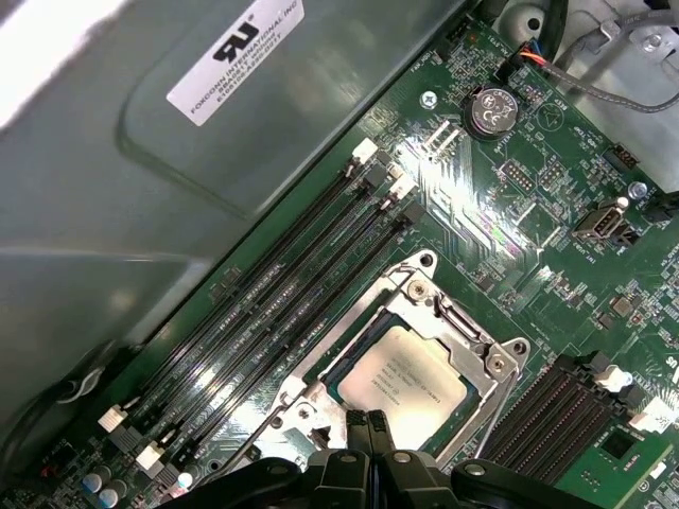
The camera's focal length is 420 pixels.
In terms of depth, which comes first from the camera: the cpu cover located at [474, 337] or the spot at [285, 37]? the spot at [285, 37]
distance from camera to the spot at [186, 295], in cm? about 17.9 cm
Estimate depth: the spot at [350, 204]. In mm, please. about 177 mm
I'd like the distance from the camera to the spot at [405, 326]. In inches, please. about 6.9 in
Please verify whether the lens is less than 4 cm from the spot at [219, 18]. no
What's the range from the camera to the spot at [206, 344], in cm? about 17.6 cm
